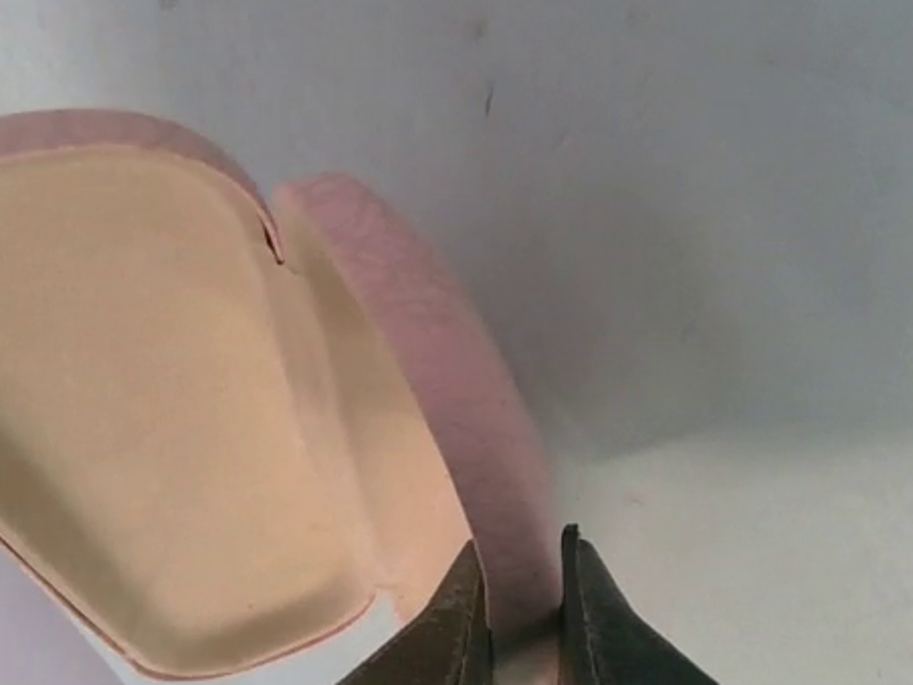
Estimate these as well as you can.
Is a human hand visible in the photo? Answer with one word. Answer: No
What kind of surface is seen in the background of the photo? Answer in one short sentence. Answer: It is a plain, pale grey-white surface with a few small marks.
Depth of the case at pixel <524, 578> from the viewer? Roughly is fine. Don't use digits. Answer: twelve centimetres
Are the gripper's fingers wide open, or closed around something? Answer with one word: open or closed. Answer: Closed
